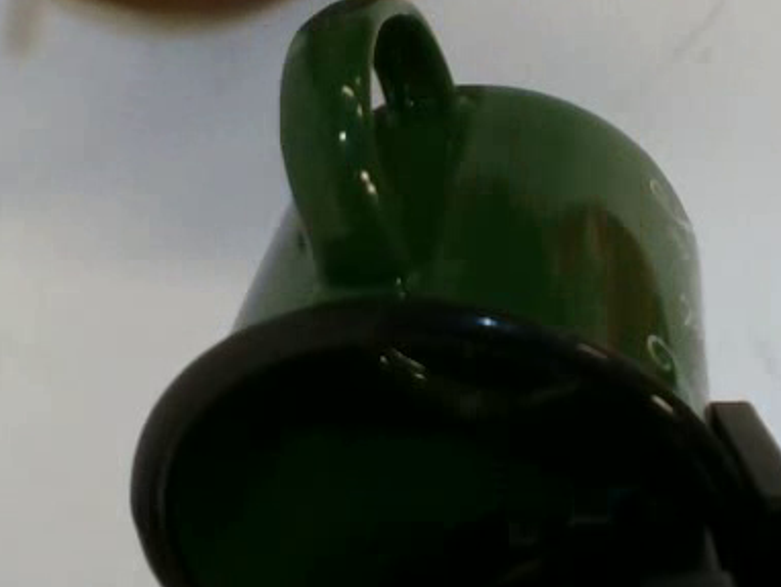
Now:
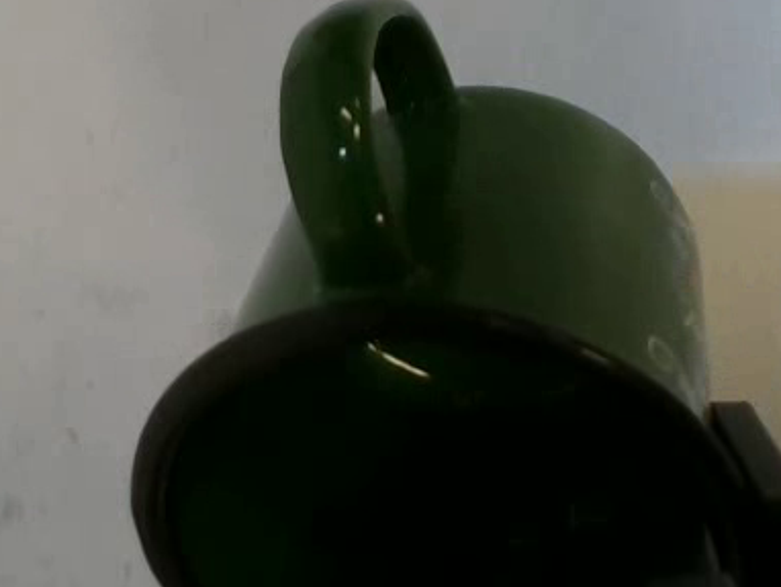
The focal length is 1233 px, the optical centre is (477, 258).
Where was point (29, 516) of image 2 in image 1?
out of view
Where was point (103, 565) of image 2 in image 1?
out of view
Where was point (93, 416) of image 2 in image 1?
out of view
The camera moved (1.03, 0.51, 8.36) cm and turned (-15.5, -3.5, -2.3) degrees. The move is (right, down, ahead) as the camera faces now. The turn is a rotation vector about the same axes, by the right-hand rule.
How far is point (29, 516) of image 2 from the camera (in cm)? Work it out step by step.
In image 1: out of view, so can't triangulate
Depth ≈ 30.9 cm
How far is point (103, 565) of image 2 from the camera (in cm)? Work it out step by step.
In image 1: out of view, so can't triangulate
Depth ≈ 30.6 cm
